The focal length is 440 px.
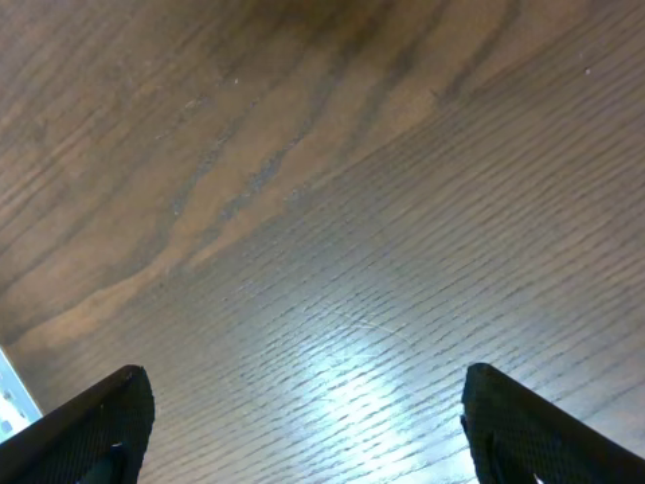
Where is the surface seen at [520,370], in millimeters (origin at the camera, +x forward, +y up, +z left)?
(208, -60, -92)

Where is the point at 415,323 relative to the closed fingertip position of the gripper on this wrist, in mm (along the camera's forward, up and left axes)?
(115, -4, -49)

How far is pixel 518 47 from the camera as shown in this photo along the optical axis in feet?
0.590

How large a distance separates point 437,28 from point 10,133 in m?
0.215

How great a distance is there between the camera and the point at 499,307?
0.666 ft

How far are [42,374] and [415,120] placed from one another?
0.248 meters

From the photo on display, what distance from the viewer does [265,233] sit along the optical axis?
21.0 cm

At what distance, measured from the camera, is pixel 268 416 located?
0.231m

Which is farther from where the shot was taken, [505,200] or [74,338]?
[74,338]

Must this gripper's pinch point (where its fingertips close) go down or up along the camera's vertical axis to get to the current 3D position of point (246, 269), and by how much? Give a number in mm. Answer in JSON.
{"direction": "up", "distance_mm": 21}

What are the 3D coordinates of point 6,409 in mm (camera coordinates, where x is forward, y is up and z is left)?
(240, -97, 183)

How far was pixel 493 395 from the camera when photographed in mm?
82

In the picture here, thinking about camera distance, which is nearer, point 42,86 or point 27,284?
point 42,86

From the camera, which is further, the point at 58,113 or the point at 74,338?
the point at 74,338

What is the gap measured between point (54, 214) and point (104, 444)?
189mm

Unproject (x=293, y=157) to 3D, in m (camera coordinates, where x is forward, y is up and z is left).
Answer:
(0.201, 0.039, 0.013)

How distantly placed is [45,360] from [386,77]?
0.241 meters

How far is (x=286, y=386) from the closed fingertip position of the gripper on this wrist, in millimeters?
138

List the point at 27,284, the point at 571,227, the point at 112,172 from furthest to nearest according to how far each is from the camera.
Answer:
the point at 27,284 → the point at 112,172 → the point at 571,227

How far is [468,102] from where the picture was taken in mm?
187

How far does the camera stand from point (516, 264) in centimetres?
19.8

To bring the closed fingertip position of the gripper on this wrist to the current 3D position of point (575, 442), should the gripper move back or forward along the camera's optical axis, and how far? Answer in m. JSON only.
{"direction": "back", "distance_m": 0.033}

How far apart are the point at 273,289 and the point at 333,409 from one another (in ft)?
0.230

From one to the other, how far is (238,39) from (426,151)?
0.097 metres

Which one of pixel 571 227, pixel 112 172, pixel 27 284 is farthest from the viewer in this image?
pixel 27 284

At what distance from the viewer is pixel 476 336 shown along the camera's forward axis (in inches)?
8.16

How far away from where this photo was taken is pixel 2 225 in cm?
22.8
